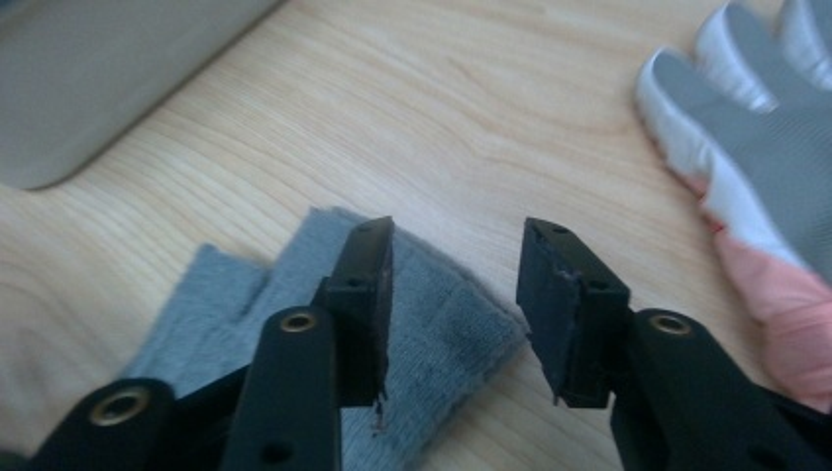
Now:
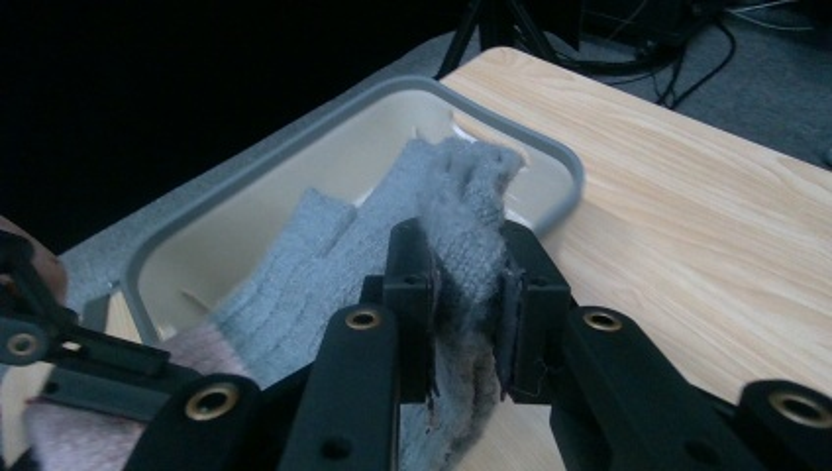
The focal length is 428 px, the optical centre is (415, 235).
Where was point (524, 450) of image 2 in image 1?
[287, 103]
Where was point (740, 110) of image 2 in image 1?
out of view
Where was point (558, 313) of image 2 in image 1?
on the gripper
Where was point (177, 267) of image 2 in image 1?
out of view
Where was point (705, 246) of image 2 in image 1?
out of view
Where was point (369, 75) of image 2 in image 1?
out of view
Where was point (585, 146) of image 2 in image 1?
out of view
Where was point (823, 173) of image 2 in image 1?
out of view
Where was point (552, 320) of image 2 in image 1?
on the gripper
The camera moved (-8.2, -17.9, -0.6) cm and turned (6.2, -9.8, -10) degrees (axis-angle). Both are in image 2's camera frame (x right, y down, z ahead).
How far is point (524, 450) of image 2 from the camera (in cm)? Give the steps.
Match in image 1: (287, 103)
Lens distortion: small
With the camera's turn undone = (287, 103) rotated by (-6.2, 9.8, 10) degrees = (385, 143)
Shift in y = 143 - 450 = -307 px
Pixels from centre = 143 - 235 = -92 px
Depth = (focal length · move down - pixels from centre · move ahead) / shift = (428 · (-17.9) - (-92) · (-0.6)) / (-307) = (-7661.2 - 55.2) / (-307) = -7716.4 / (-307) = 25.1 cm
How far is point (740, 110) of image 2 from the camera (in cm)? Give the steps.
Match in image 1: out of view, so can't triangulate
Depth by eye ≈ 118.2 cm
